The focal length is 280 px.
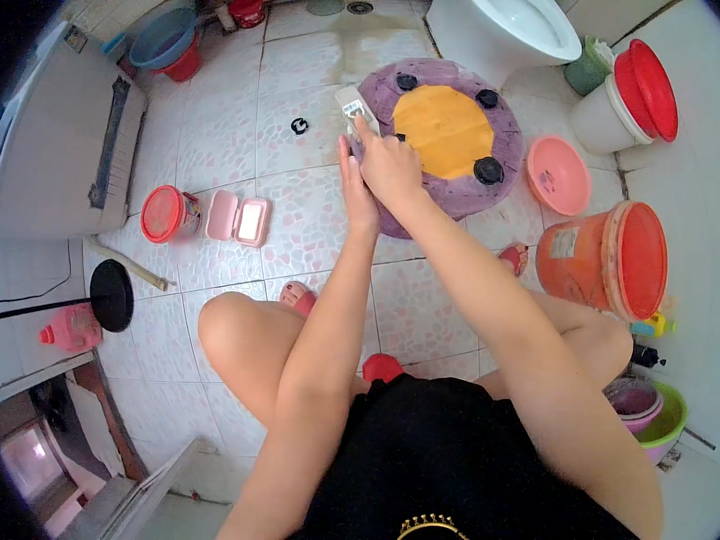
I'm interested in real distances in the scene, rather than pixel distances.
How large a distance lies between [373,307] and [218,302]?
1.602ft

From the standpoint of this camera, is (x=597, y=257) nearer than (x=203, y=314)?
No

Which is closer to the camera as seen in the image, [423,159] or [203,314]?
[203,314]

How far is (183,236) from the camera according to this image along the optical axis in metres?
0.694

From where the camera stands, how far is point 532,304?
25.5 cm

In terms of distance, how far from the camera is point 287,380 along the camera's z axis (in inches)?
11.24

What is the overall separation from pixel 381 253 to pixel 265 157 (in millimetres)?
437

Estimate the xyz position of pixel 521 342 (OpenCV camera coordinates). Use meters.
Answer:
(0.163, 0.073, 0.241)

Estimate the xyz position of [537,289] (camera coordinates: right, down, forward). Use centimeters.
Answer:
(56.8, 6.1, 76.1)

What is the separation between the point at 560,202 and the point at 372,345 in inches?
30.45

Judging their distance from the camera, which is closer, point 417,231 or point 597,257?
point 417,231

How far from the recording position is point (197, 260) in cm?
71.2

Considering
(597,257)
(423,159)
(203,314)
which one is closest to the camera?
(203,314)

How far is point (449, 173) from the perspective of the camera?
1.343 feet

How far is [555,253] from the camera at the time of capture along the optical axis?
65.3cm

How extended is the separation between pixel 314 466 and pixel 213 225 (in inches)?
27.22

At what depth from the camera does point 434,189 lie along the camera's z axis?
41.1 cm

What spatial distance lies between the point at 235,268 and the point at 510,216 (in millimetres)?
828

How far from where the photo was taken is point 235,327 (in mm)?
310

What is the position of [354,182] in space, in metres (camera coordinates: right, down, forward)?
(-0.009, -0.122, 0.374)

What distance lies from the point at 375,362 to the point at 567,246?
0.619m

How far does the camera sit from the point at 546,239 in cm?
73.1

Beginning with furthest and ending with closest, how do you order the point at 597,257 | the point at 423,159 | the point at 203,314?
the point at 597,257, the point at 423,159, the point at 203,314
